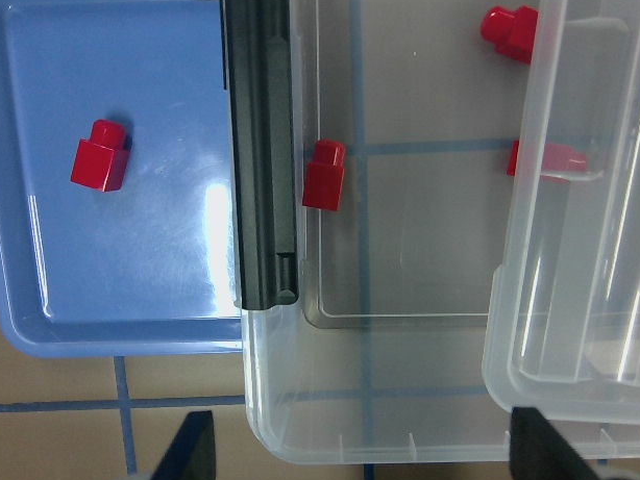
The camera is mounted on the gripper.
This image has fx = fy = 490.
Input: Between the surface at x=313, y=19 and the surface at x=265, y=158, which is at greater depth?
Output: The surface at x=313, y=19.
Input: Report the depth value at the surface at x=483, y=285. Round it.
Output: Approx. 0.45 m.
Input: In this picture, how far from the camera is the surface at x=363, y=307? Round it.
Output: Approx. 0.45 m.
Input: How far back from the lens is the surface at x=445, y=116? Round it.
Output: Approx. 0.42 m.
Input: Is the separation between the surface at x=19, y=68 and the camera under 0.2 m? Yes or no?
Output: No.
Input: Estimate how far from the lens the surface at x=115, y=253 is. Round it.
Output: Approx. 0.46 m.
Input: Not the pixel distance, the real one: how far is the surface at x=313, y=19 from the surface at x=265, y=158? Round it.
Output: Approx. 0.21 m.
